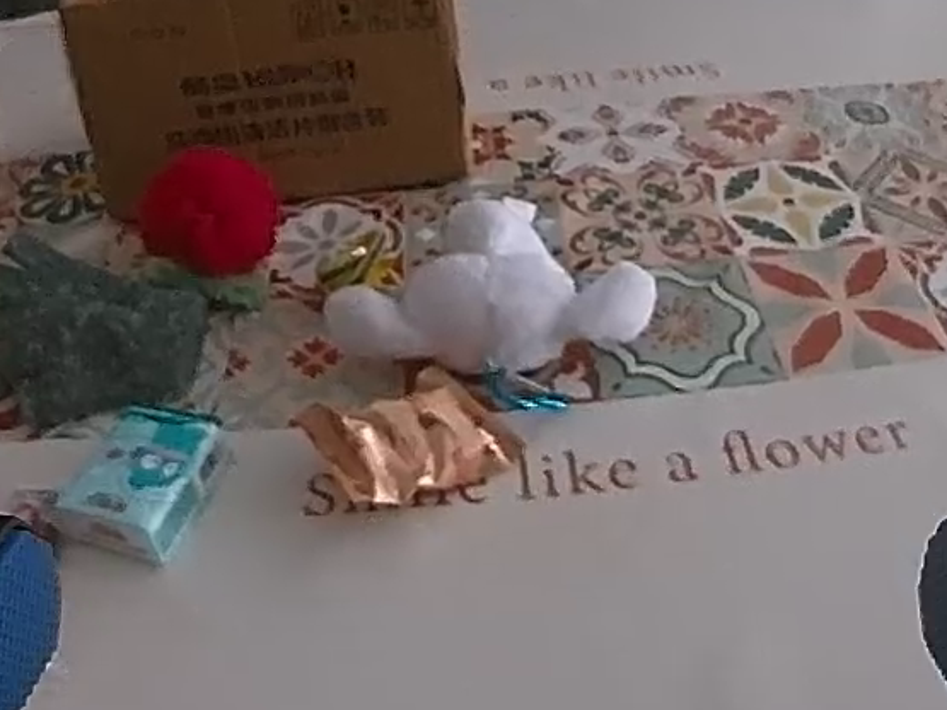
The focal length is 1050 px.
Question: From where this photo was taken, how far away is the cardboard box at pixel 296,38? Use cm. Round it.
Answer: I'd estimate 58 cm.

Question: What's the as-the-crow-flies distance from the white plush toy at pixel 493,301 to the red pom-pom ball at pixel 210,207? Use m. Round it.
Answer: Roughly 0.17 m in a straight line.

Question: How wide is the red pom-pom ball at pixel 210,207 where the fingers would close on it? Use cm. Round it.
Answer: roughly 7 cm

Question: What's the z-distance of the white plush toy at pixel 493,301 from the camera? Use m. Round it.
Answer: Somewhere near 0.48 m.

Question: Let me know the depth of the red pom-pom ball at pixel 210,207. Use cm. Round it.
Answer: Close to 54 cm.

